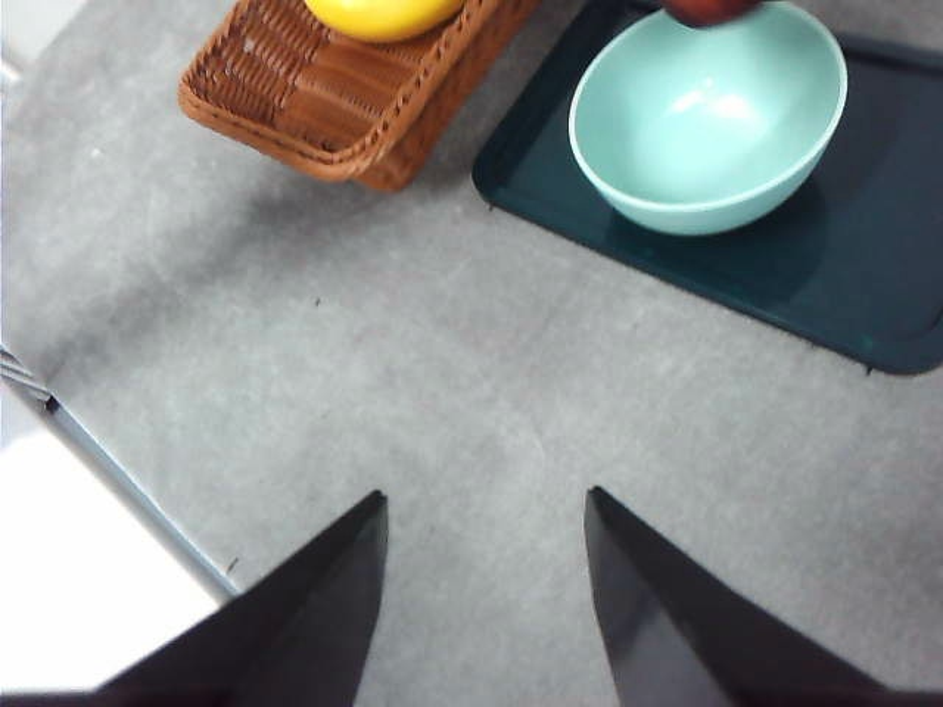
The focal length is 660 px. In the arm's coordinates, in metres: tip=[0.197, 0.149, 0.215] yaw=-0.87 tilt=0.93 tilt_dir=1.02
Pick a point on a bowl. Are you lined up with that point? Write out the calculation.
Bowl: at (706, 120)
Where the gripper would land, going straight down: (653, 623)
Error right in the picture ≈ 0.059 m
Error up in the picture ≈ 0.247 m
Picture right, in the arm's axes = (cos(yaw), sin(yaw)) = (cos(-0.87), sin(-0.87)) = (0.645, -0.764)
Picture up, in the arm's axes = (-sin(yaw), cos(yaw)) = (0.764, 0.645)
Move = error right · picture right + error up · picture up = 0.059 · (0.645, -0.764) + 0.247 · (0.764, 0.645) = (0.227, 0.114) m
Goal = tip + move = (0.197, 0.149) + (0.227, 0.114) = (0.424, 0.263) m
Distance to move = √(0.227² + 0.114²) = 0.254 m
Lined up (within 0.02 m)? 0.254 ≥ 0.02, so no
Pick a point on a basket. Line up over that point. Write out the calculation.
Basket: at (341, 103)
Where the gripper would land, going straight down: (653, 623)
Error right in the picture ≈ -0.171 m
Error up in the picture ≈ 0.338 m
Picture right, in the arm's axes = (cos(yaw), sin(yaw)) = (cos(-0.87), sin(-0.87)) = (0.645, -0.764)
Picture up, in the arm's axes = (-sin(yaw), cos(yaw)) = (0.764, 0.645)
Move = error right · picture right + error up · picture up = -0.171 · (0.645, -0.764) + 0.338 · (0.764, 0.645) = (0.148, 0.349) m
Goal = tip + move = (0.197, 0.149) + (0.148, 0.349) = (0.345, 0.498) m
Distance to move = √(0.148² + 0.349²) = 0.379 m
Lined up already (within 0.02 m)? 0.379 ≥ 0.02, so no
